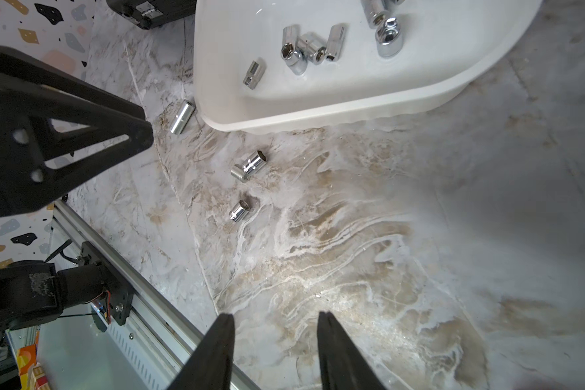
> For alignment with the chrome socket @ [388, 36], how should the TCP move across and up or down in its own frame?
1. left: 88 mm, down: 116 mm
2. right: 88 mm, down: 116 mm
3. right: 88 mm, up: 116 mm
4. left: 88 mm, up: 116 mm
3
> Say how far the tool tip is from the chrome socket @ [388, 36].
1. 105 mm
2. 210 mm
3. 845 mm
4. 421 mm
2
